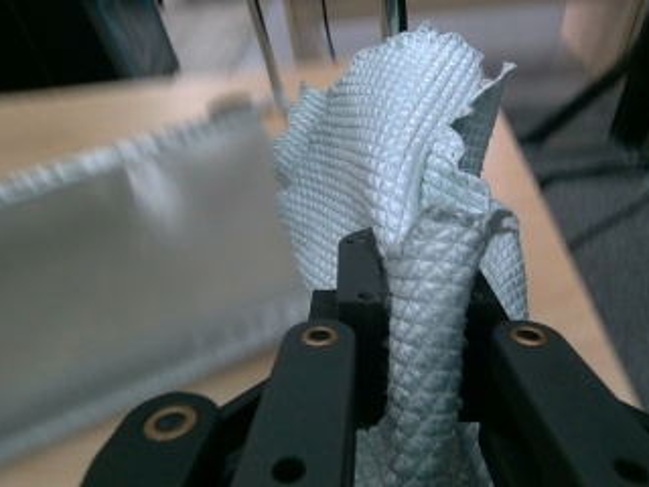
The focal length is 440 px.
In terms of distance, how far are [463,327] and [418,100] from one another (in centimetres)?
6.1

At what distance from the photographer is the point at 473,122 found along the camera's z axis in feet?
0.373

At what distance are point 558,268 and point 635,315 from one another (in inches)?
36.43

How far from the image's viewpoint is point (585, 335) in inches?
8.33

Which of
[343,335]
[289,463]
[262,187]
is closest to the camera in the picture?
[289,463]

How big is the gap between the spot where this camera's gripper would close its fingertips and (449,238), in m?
0.035

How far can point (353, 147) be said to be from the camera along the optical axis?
13.1cm

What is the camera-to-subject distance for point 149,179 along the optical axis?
37.9 centimetres

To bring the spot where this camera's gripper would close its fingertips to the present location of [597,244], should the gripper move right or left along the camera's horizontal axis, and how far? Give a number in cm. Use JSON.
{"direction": "right", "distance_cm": 70.7}

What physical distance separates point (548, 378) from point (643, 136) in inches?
63.73

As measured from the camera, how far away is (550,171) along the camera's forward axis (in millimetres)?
1333

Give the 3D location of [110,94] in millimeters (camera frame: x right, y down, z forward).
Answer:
(-245, -172, 527)

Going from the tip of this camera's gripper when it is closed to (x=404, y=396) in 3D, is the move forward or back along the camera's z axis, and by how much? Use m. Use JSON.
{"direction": "back", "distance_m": 0.034}

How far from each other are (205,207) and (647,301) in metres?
1.069

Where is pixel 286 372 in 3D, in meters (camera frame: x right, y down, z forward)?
(-0.005, 0.018, 0.063)

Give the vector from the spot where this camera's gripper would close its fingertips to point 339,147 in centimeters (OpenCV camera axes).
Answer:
(-1.3, -3.8, 3.5)

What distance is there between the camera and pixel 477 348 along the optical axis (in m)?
0.078

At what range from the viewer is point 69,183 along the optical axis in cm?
39.3

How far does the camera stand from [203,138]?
1.363ft

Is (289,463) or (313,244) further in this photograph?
(313,244)

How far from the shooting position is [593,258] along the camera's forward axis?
3.537 feet

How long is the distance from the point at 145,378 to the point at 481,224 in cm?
21.5

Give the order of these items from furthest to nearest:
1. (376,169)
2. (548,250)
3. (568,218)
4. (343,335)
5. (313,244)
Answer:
(568,218)
(548,250)
(313,244)
(376,169)
(343,335)

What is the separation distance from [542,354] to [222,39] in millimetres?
2807

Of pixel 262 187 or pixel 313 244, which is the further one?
pixel 262 187

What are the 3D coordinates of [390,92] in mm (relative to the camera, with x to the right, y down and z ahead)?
(18, -42, 120)

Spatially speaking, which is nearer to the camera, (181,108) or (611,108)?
(181,108)
